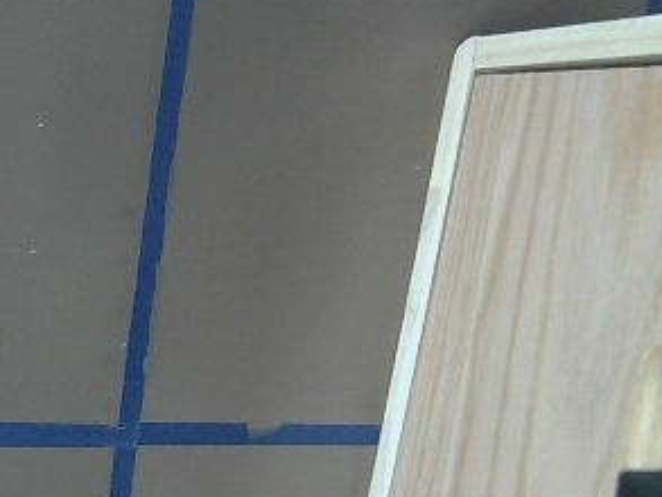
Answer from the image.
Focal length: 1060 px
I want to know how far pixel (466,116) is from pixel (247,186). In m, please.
around 0.103 m
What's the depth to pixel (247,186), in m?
around 0.447 m
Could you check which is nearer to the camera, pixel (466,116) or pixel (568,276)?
pixel (568,276)
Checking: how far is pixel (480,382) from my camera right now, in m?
around 0.440 m
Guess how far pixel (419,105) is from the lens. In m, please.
around 0.480 m
